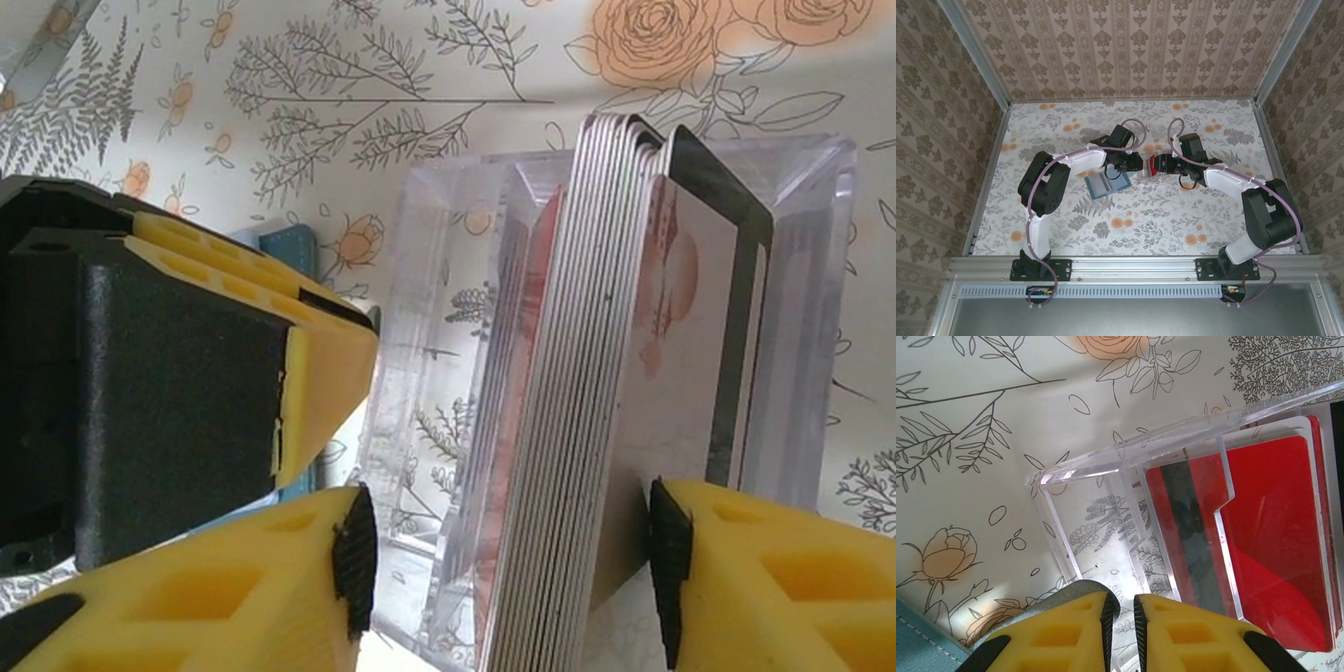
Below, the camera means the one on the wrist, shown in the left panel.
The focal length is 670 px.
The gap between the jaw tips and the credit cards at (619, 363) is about 0.026 m.
